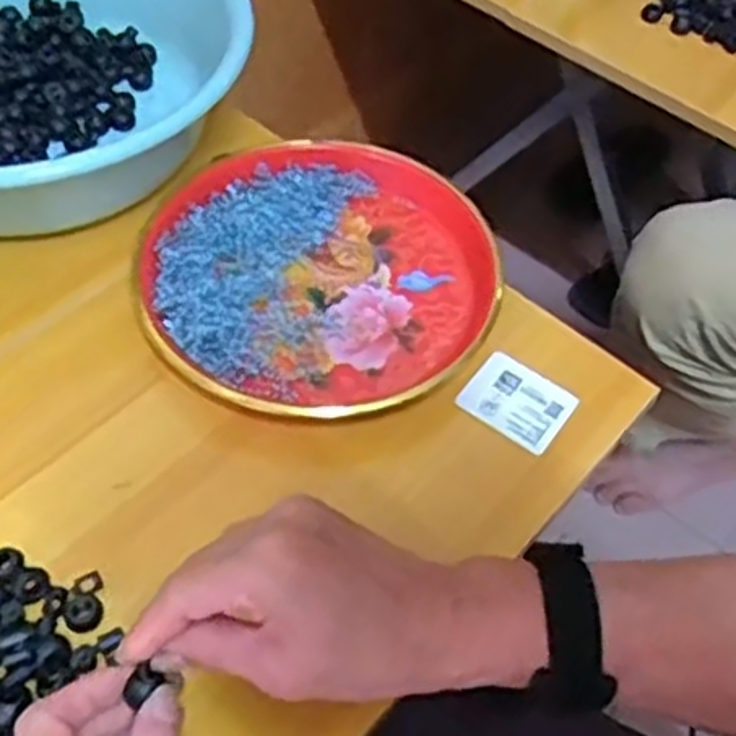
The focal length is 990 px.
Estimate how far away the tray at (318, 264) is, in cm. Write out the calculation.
Edge pixels: (135, 281), (502, 281)
Actual size ~ 23.0 cm
Size in the image = 502 - 135 = 367 px
Depth = focal length * actual size / size in the image = 990 * 23.0 / 367 = 62.0 cm
